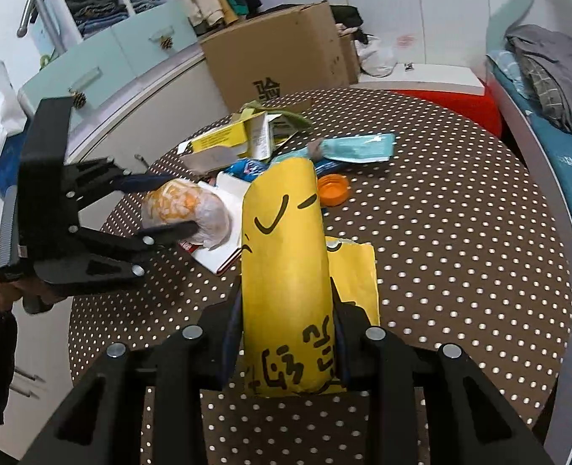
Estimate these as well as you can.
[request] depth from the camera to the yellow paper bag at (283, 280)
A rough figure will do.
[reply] About 9 centimetres.
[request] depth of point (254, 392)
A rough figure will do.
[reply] About 9 centimetres.
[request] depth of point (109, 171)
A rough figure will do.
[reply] About 20 centimetres.
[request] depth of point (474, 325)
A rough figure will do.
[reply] About 13 centimetres.
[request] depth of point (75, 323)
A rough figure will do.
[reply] About 23 centimetres.
